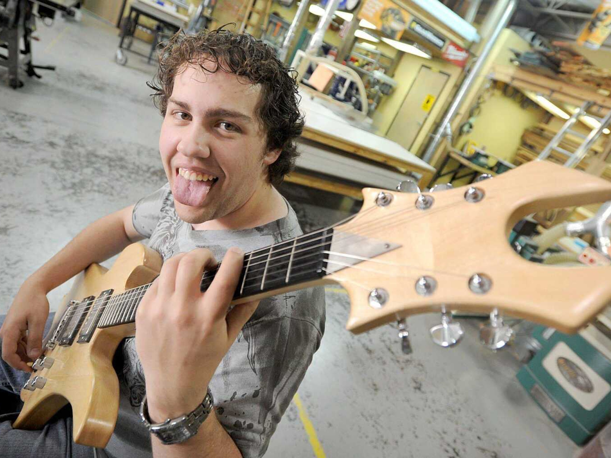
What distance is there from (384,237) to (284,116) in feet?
2.04

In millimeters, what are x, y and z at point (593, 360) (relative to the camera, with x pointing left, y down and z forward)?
(-1868, 853, 2433)

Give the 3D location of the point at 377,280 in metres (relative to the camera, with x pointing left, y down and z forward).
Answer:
(-0.12, 0.09, 0.62)

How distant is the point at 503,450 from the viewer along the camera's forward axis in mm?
2231

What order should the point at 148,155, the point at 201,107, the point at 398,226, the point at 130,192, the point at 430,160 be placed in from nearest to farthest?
the point at 398,226
the point at 201,107
the point at 130,192
the point at 148,155
the point at 430,160

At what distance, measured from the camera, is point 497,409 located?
2531 mm

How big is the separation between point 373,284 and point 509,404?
8.70 feet

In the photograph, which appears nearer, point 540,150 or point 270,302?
point 270,302

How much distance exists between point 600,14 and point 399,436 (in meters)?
3.78

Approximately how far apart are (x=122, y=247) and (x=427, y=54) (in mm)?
5860

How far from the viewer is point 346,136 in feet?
11.3

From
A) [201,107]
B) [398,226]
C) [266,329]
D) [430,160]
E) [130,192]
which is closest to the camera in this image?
[398,226]

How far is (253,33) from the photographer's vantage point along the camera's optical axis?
8.73m

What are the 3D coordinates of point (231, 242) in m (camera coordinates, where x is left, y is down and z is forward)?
(0.20, 0.04, 1.00)

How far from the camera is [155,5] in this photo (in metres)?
7.41

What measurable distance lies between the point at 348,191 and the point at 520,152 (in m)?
4.55

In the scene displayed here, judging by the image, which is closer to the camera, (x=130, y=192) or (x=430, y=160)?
(x=130, y=192)

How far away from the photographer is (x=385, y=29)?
386 centimetres

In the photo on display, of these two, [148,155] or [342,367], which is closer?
[342,367]

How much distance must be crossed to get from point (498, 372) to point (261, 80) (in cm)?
292

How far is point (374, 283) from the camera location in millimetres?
622

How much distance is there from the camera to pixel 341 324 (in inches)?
109

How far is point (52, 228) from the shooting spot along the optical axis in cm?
236
